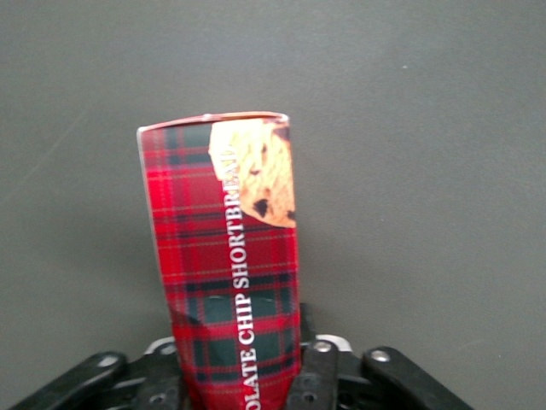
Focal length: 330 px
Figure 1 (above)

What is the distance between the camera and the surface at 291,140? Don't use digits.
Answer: Seven inches
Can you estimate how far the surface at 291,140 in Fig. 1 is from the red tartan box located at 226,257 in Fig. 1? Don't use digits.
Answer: Four inches
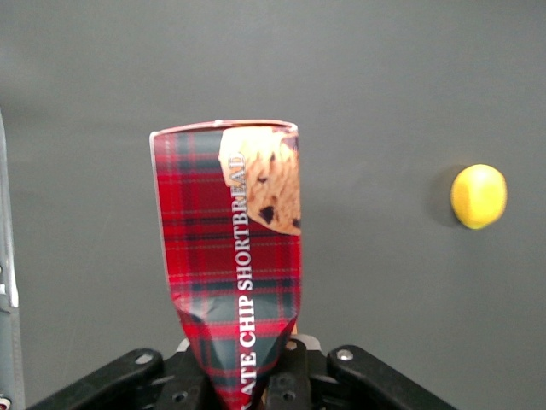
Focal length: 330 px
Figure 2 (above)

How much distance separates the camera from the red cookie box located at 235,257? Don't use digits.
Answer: Four inches
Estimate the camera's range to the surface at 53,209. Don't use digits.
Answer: Seventeen inches
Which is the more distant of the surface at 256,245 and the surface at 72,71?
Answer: The surface at 72,71
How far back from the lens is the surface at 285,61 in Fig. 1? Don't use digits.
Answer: Six inches
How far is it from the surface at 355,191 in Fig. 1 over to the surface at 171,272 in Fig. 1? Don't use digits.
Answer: Four inches
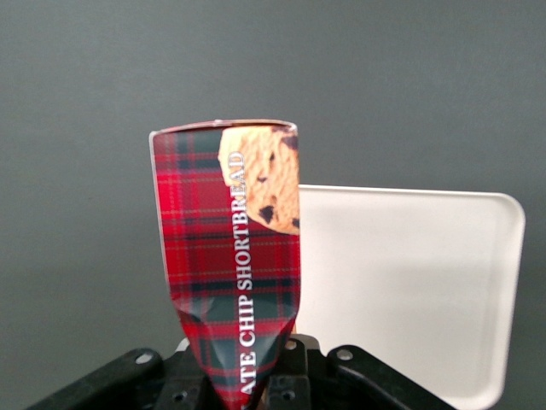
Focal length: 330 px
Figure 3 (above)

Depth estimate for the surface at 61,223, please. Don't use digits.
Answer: Fifteen inches
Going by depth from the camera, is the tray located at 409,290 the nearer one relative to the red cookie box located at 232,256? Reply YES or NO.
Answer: NO
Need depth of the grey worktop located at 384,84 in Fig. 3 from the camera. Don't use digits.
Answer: Fifteen inches
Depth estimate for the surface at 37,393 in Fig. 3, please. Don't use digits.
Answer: Seventeen inches
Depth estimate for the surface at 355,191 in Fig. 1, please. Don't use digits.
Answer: Seven inches
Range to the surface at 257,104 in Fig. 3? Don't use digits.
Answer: Fifteen inches
